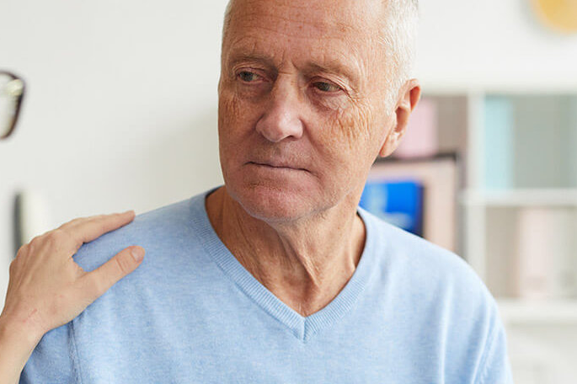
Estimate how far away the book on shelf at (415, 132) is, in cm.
303.3
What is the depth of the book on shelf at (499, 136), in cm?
309.2
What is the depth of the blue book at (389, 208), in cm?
303.5
